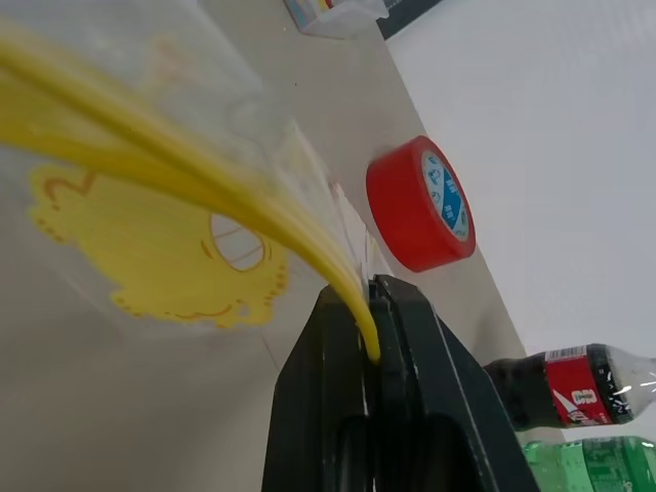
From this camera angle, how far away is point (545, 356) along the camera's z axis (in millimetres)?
321

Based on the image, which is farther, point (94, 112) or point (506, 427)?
point (94, 112)

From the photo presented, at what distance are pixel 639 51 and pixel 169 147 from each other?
682 mm

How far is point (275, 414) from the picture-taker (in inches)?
2.41

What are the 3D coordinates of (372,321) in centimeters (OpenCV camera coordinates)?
(0.8, 1.3, 6.8)

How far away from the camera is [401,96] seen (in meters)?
0.469

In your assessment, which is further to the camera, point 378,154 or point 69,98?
point 378,154

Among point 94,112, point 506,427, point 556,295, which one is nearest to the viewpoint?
point 506,427

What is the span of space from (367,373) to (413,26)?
0.731m

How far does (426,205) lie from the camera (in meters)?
0.295

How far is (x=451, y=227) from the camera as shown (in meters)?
0.332

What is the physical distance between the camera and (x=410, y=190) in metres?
0.300

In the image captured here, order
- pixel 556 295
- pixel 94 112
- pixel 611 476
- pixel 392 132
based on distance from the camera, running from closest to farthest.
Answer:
pixel 94 112
pixel 611 476
pixel 392 132
pixel 556 295

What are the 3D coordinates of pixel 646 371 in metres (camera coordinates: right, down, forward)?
(0.228, 0.088, 0.277)

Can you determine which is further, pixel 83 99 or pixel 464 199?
pixel 464 199

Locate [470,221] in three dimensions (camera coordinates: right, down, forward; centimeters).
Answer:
(13.7, -2.2, 36.7)

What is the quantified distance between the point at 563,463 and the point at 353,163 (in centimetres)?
29.7

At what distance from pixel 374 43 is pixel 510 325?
383 mm

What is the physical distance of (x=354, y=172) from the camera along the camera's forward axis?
1.039 ft

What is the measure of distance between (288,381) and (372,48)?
456 millimetres

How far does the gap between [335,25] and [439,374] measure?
1.116 feet

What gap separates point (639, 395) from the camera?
277mm

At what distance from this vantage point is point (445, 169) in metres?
0.361
